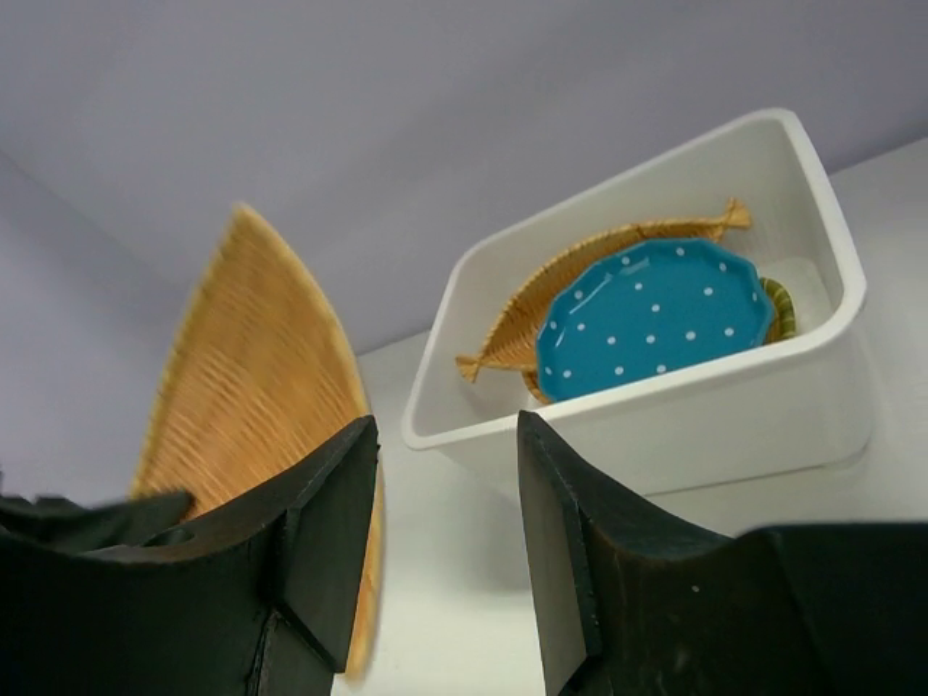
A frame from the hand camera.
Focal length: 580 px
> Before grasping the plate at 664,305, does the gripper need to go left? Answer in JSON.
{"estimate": false}
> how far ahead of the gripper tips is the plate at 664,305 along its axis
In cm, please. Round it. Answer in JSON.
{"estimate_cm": 27}
